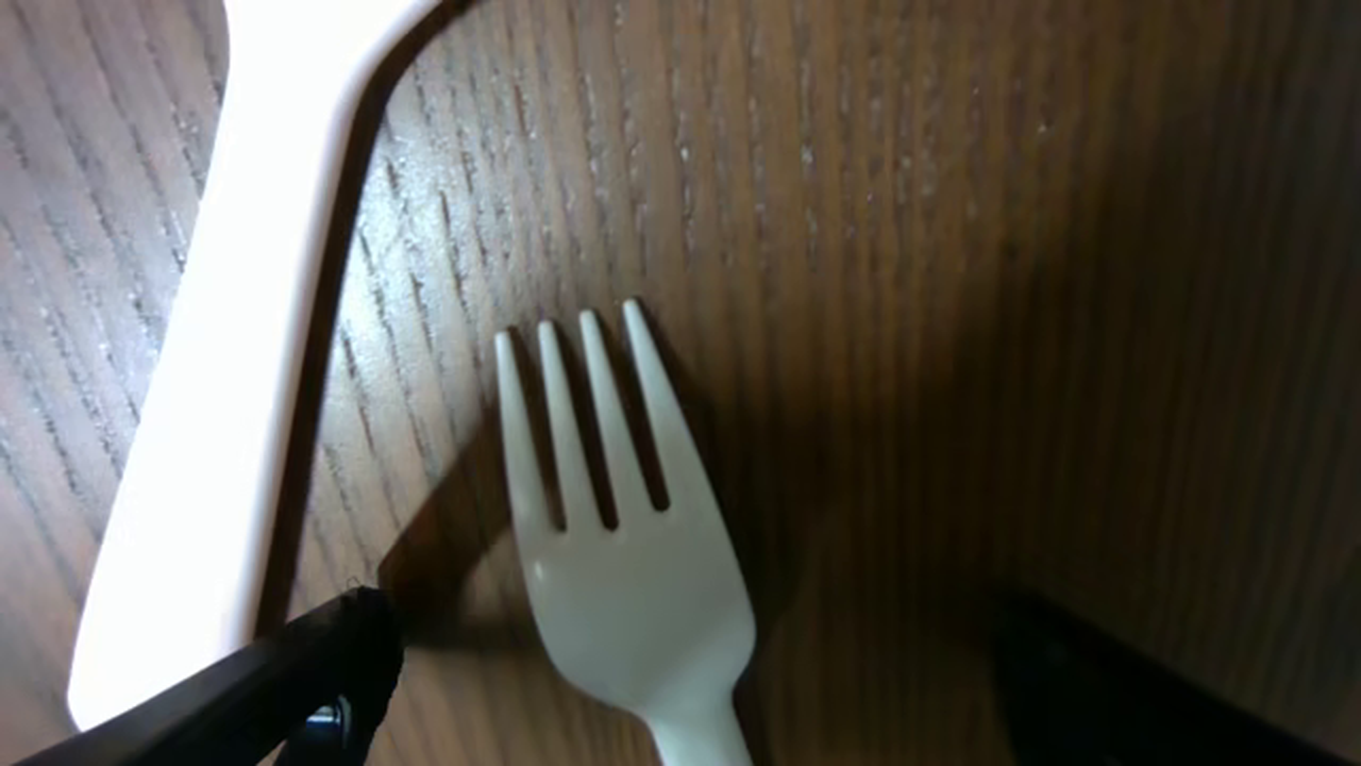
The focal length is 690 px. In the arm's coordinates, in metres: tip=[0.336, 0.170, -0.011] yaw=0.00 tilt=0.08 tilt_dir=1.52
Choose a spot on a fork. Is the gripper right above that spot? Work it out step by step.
Fork: pixel (641, 603)
Where the gripper would land: (679, 628)
Offset right in the image ≈ -0.005 m
Offset up in the image ≈ 0.007 m
Image right, in the arm's axes = (cos(yaw), sin(yaw)) = (cos(0.00), sin(0.00)) = (1.000, 0.000)
Image up, in the arm's axes = (-sin(yaw), cos(yaw)) = (0.000, 1.000)
Move = offset right * image right + offset up * image up = -0.005 * (1.000, 0.000) + 0.007 * (0.000, 1.000) = (-0.005, 0.007) m
Goal = tip + move = (0.336, 0.170) + (-0.005, 0.007) = (0.331, 0.177) m
Length of the move = sqrt((-0.005)^2 + 0.007^2) = 0.009 m
Lined up (within 0.02 m)? 0.009 < 0.02, so yes
